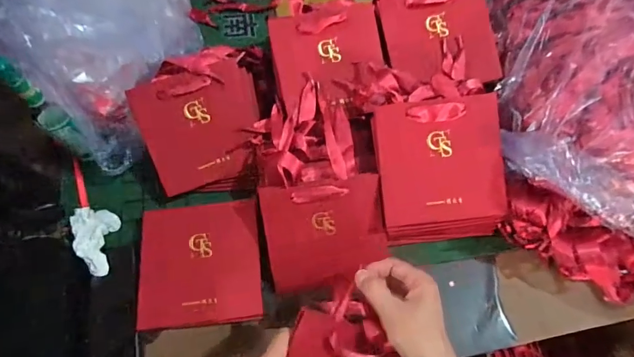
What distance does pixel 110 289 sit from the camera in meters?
0.487

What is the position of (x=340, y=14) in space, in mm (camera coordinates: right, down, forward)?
(30, -211, 506)

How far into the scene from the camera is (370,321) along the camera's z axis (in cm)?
37.9

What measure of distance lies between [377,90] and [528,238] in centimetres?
25.6

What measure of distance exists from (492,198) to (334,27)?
287mm

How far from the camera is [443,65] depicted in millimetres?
511

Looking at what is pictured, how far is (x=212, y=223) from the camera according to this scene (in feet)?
1.576

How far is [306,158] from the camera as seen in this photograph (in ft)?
1.541

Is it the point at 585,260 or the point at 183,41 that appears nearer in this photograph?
the point at 585,260

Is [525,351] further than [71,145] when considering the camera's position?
Yes

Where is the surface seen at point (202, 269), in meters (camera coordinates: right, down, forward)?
(-0.137, 0.108, 0.469)

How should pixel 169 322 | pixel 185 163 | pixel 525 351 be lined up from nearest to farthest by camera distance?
1. pixel 169 322
2. pixel 185 163
3. pixel 525 351

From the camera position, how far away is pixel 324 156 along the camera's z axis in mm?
475

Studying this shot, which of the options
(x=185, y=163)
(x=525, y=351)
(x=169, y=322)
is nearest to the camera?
(x=169, y=322)

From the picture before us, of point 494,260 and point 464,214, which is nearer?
point 464,214

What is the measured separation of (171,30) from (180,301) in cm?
32.9

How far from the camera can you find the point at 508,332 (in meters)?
0.478

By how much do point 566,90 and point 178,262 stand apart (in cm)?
49.6

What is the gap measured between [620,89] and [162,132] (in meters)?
0.540

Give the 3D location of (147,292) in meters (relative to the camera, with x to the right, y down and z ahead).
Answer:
(-0.194, 0.131, 0.452)

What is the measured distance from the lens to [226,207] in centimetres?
48.3

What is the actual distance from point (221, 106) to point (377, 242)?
0.856 ft

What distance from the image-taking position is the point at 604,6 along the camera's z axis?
1.594ft
